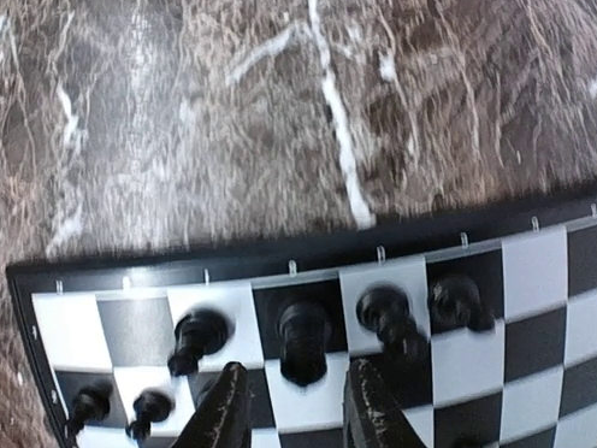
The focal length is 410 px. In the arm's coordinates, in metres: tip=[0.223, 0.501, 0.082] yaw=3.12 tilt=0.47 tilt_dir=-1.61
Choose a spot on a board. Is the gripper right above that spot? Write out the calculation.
Board: at (530, 387)
Where the gripper would land: (296, 362)
Error right in the picture ≈ 0.101 m
Error up in the picture ≈ -0.041 m
Picture right, in the arm's axes = (cos(yaw), sin(yaw)) = (cos(3.12), sin(3.12)) = (-1.000, 0.022)
Picture up, in the arm's axes = (-sin(yaw), cos(yaw)) = (-0.022, -1.000)
Move = error right * picture right + error up * picture up = 0.101 * (-1.000, 0.022) + (-0.041) * (-0.022, -1.000) = (-0.100, 0.043) m
New position = tip + move = (0.223, 0.501) + (-0.100, 0.043) = (0.123, 0.544) m
Length of the move = sqrt((-0.100)^2 + 0.043^2) = 0.109 m
Lined up (within 0.02 m)? 0.109 >= 0.02, so no
